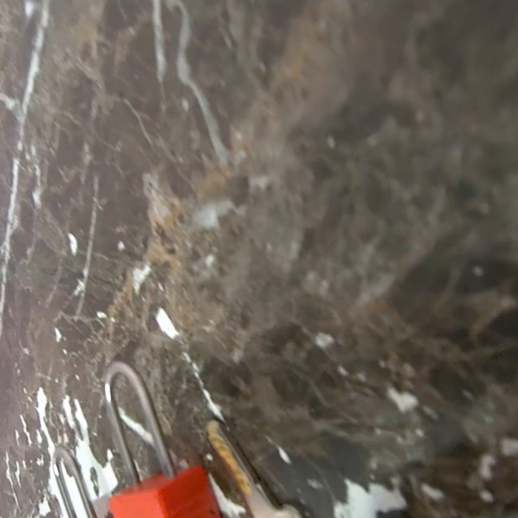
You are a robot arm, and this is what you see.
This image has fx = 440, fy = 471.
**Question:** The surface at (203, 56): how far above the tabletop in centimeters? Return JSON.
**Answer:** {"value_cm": 0.0}

